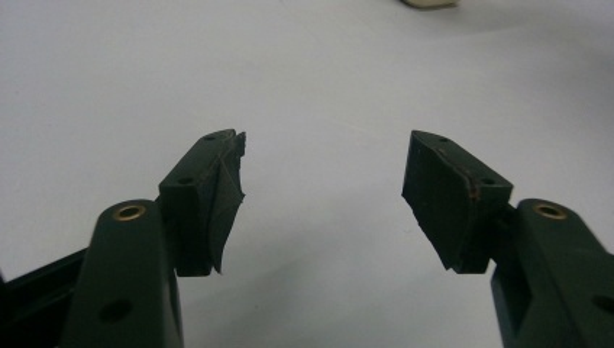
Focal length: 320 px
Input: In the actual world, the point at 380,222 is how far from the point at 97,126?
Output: 15.1 cm.
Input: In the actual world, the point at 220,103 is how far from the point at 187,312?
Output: 11.7 cm.
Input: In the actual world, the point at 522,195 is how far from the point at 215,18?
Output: 24.6 cm.
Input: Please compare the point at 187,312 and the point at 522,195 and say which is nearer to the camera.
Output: The point at 187,312.
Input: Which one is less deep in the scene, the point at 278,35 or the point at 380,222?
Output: The point at 380,222.
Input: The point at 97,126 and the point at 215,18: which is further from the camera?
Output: The point at 215,18.
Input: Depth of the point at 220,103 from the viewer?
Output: 18.6 cm.
